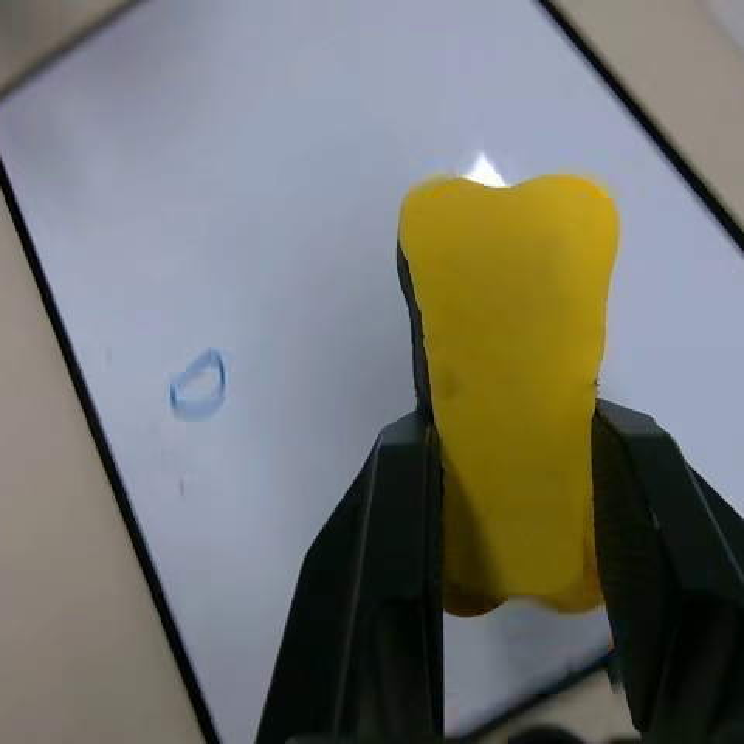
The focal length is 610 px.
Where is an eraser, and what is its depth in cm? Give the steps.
Position in the image: (513, 450)
Opposite edges: (509, 186), (509, 599)
Apparent size = 599 - 186 = 413 px
Real size: about 6.3 cm
Distance from the camera = focal length * real size / apparent size = 610 * 6.3 / 413 = 9.3 cm
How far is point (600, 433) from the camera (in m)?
0.088
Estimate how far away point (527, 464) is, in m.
0.091
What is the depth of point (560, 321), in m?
0.092
